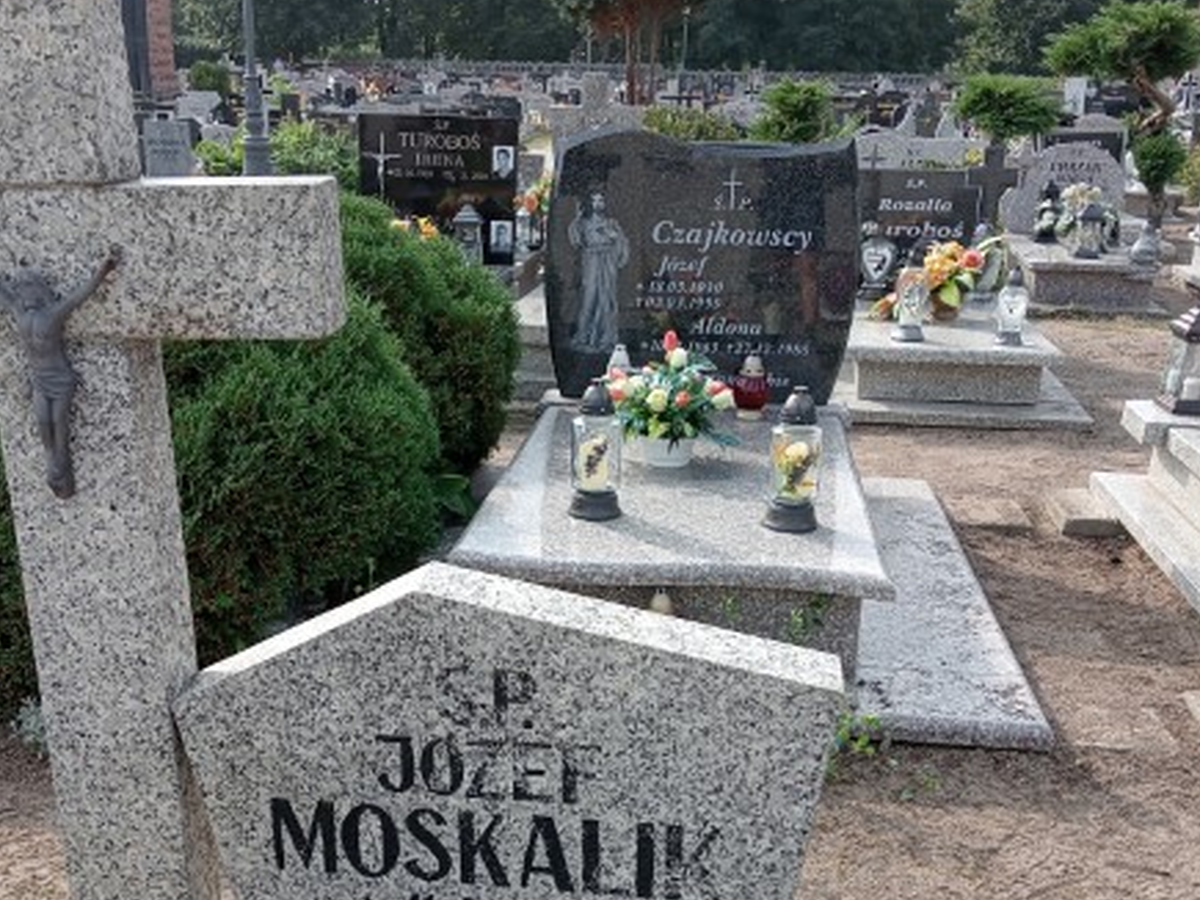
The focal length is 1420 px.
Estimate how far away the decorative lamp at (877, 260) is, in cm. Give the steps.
Edges: (878, 230), (878, 297)
Real size ≈ 36.1 cm
Size in the image = 297 − 230 = 67 px
Depth = focal length × real size / size in the image = 1420 × 36.1 / 67 = 765.1 cm
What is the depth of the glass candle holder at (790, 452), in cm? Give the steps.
Edges: (799, 387), (790, 533)
Real size ≈ 35.4 cm
Size in the image = √((799 − 790)² + (533 − 387)²) = 146 px
Depth = focal length × real size / size in the image = 1420 × 35.4 / 146 = 344.3 cm
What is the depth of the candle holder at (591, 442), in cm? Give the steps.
Edges: (595, 379), (595, 522)
Real size ≈ 35.2 cm
Size in the image = 522 − 379 = 143 px
Depth = focal length × real size / size in the image = 1420 × 35.2 / 143 = 349.5 cm
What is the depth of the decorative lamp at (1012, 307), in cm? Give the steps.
Edges: (1016, 267), (1006, 346)
Real size ≈ 36.0 cm
Size in the image = √((1016 − 1006)² + (346 − 267)²) = 80 px
Depth = focal length × real size / size in the image = 1420 × 36.0 / 80 = 639.0 cm
